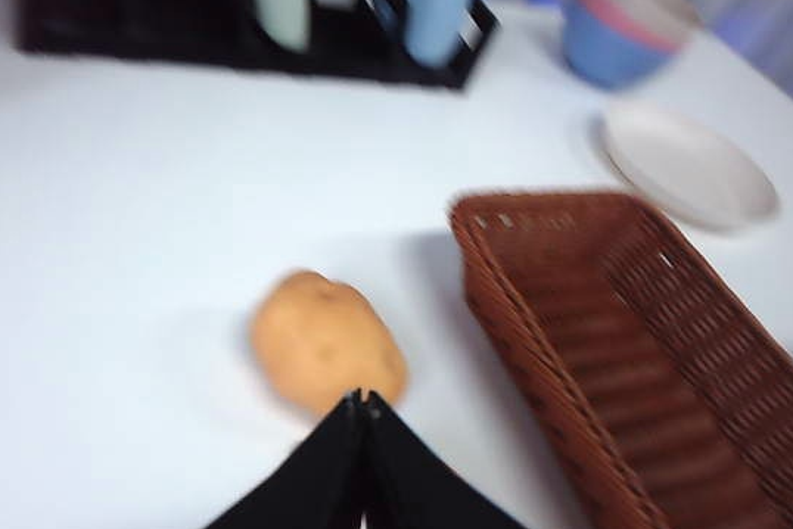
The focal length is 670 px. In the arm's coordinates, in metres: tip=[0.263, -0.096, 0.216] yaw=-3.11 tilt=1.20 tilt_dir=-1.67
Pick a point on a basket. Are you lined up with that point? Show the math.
Basket: pixel (644, 352)
Where the gripper would land if it went straight down: below the picture
Error right in the picture ≈ 0.252 m
Error up in the picture ≈ 0.216 m
Picture right, in the arm's axes = (cos(yaw), sin(yaw)) = (cos(-3.11), sin(-3.11)) = (-1.000, -0.032)
Picture up, in the arm's axes = (-sin(yaw), cos(yaw)) = (0.032, -1.000)
Move = error right × picture right + error up × picture up = 0.252 × (-1.000, -0.032) + 0.216 × (0.032, -1.000) = (-0.245, -0.224) m
Target = tip + move = (0.263, -0.096) + (-0.245, -0.224) = (0.018, -0.320) m
Length of the move = √((-0.245)² + (-0.224)²) = 0.332 m
Lined up (within 0.02 m)? 0.332 ≥ 0.02, so no
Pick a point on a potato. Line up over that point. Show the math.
Potato: pixel (325, 344)
Where the gripper would land if it went straight down: below the picture
Error right in the picture ≈ 0.024 m
Error up in the picture ≈ 0.137 m
Picture right, in the arm's axes = (cos(yaw), sin(yaw)) = (cos(-3.11), sin(-3.11)) = (-1.000, -0.032)
Picture up, in the arm's axes = (-sin(yaw), cos(yaw)) = (0.032, -1.000)
Move = error right × picture right + error up × picture up = 0.024 × (-1.000, -0.032) + 0.137 × (0.032, -1.000) = (-0.020, -0.138) m
Target = tip + move = (0.263, -0.096) + (-0.020, -0.138) = (0.243, -0.234) m
Length of the move = √((-0.020)² + (-0.138)²) = 0.139 m
Lined up to begin with (within 0.02 m)? 0.139 ≥ 0.02, so no
